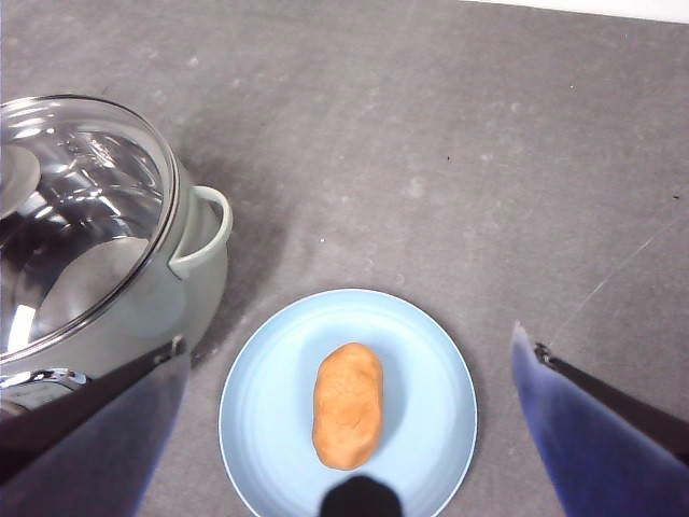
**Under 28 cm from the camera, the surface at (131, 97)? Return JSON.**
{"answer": false}

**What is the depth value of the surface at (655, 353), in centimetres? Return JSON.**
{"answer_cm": 39.7}

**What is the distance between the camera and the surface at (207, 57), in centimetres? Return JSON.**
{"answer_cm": 65.0}

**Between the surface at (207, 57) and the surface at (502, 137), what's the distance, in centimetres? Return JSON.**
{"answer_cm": 40.0}

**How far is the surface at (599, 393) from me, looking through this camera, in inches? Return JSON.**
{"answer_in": 3.9}

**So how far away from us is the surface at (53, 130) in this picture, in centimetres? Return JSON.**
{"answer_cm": 40.0}

